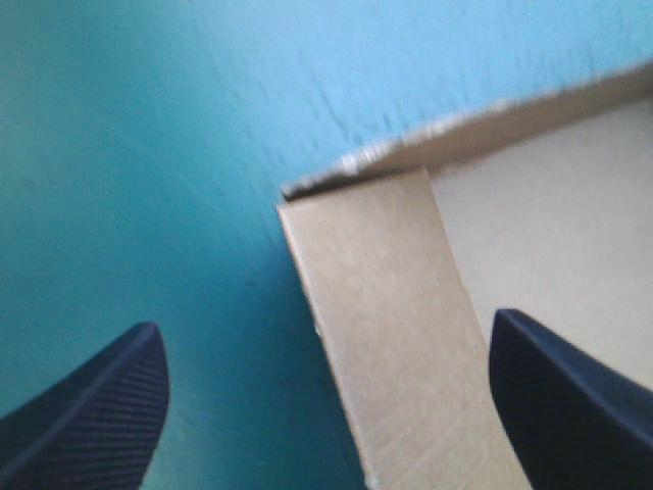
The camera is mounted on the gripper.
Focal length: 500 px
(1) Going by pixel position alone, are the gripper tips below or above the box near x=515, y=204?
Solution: Below
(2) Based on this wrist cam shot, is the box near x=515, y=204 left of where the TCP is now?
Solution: No
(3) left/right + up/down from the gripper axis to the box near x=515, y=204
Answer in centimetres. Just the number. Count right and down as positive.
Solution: 10.7, 2.0
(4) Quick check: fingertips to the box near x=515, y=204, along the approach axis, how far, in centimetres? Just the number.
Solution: 16.4
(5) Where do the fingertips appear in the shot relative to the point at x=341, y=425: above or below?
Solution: Above
